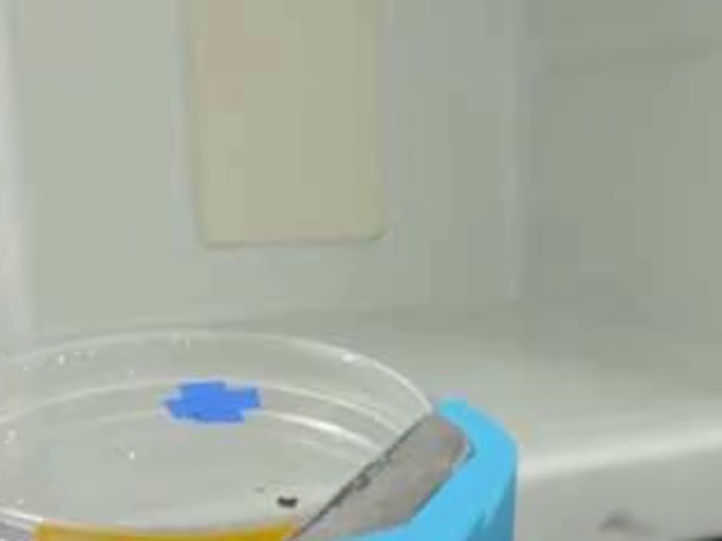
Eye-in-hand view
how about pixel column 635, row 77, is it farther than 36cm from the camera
Yes
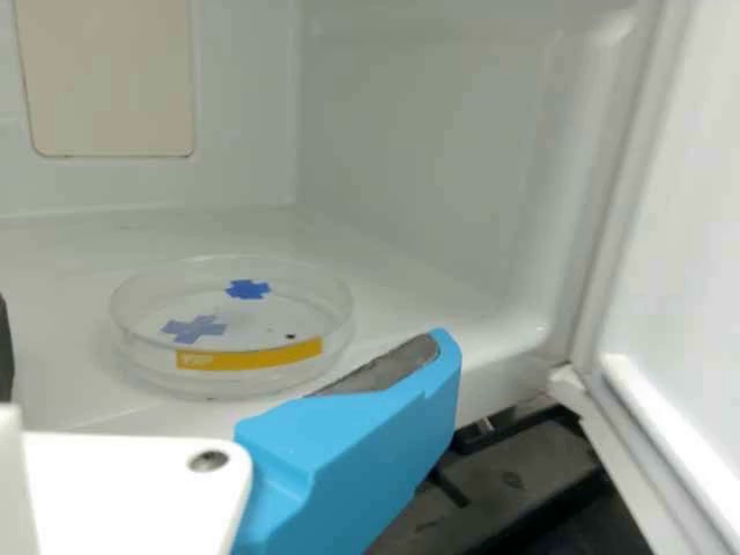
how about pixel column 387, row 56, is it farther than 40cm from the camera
No
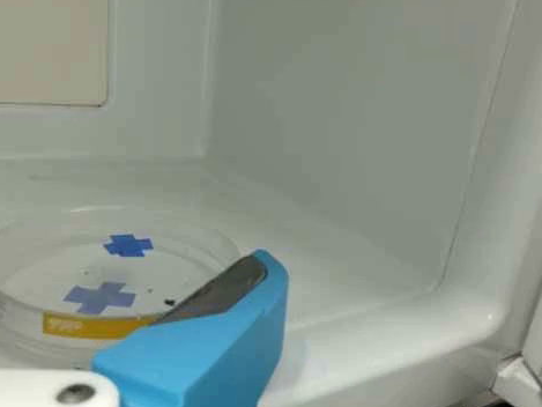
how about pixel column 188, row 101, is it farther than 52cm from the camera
No
